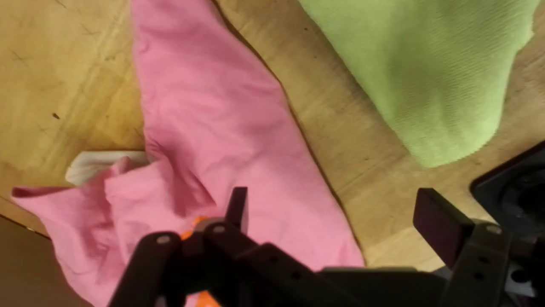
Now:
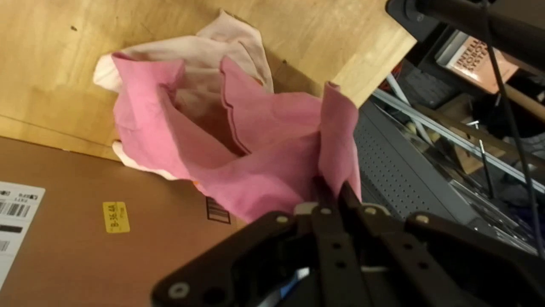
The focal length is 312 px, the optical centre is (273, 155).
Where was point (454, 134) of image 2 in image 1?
hidden
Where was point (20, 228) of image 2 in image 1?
out of view
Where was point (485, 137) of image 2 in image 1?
out of view
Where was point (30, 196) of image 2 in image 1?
out of view
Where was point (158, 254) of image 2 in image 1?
out of view
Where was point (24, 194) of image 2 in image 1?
out of view
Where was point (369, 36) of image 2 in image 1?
hidden
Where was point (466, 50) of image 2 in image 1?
out of view
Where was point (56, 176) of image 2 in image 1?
out of view
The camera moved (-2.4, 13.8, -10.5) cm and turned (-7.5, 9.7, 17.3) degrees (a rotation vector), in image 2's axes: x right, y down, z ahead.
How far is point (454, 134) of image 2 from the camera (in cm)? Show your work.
Match in image 1: hidden, so can't triangulate
Estimated depth ≈ 170.7 cm
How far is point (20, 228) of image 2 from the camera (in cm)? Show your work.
Match in image 1: out of view, so can't triangulate
Estimated depth ≈ 31.6 cm
